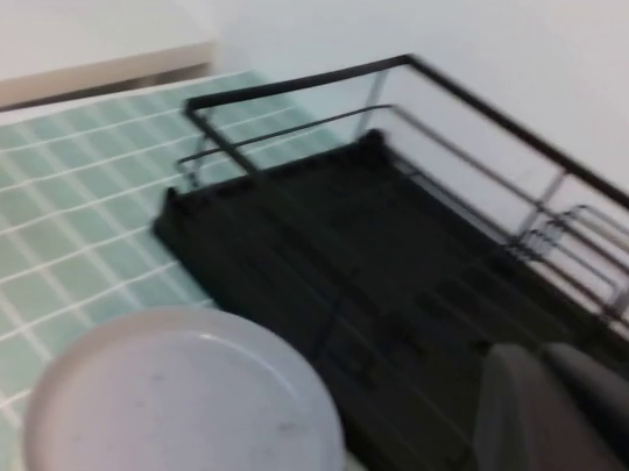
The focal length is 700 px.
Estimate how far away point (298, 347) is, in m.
0.50
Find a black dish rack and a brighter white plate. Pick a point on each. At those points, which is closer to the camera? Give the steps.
Black dish rack: pixel (304, 262), depth: about 58.0 cm
Brighter white plate: pixel (167, 389), depth: about 44.8 cm
Depths: 44.8 < 58.0
Closer: brighter white plate
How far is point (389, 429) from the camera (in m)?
0.46
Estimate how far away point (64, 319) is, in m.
0.49
